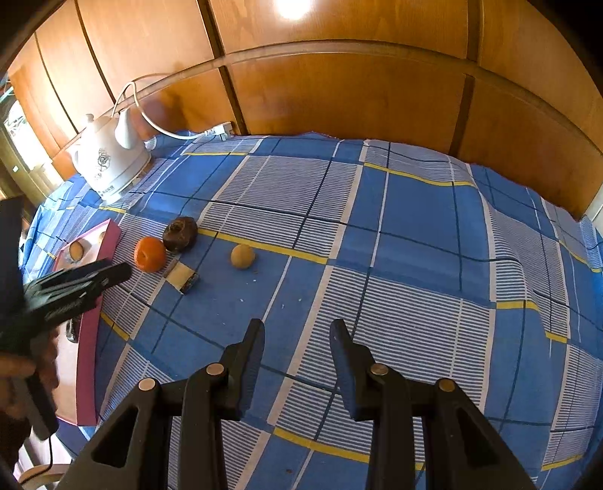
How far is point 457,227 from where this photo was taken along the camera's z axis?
21.4 cm

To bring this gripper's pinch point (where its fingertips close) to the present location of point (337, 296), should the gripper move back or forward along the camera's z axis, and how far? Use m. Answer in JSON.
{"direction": "forward", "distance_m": 0.070}

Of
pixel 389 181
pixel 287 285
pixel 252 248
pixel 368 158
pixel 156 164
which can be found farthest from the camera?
pixel 156 164

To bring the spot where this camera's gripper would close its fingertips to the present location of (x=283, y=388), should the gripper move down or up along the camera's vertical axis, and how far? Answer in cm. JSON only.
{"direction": "down", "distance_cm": 6.2}

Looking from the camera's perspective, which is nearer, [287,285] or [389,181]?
[287,285]

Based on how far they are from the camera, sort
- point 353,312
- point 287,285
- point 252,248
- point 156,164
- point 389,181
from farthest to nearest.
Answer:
point 156,164 > point 389,181 > point 252,248 > point 287,285 > point 353,312

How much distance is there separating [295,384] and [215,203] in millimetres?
235

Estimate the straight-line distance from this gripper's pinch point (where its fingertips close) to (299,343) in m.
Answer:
0.061

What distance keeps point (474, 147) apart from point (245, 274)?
39.2 cm

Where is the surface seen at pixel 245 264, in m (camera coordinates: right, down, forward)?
(-0.050, 0.001, 0.221)

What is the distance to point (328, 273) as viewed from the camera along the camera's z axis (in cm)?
21.2

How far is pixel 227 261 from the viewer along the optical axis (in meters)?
0.236

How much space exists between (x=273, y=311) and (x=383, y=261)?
11.2cm

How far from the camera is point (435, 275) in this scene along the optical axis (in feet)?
0.630

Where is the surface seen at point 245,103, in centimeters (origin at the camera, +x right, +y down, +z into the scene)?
(-9.3, -28.9, 34.1)

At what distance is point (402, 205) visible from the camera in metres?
0.240

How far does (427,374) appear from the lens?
0.150 m

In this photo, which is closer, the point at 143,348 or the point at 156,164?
the point at 143,348

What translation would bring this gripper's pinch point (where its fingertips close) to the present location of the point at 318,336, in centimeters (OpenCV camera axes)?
(1.7, 2.3, 5.4)

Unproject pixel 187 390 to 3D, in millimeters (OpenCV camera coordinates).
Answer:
(-36, 42, 61)

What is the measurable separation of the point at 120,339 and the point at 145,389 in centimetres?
20.9

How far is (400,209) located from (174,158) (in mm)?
420

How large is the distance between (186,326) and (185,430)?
0.574ft

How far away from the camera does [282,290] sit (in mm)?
210

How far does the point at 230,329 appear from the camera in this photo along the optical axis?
197 mm

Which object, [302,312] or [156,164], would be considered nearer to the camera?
[302,312]

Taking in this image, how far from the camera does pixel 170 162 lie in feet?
1.253
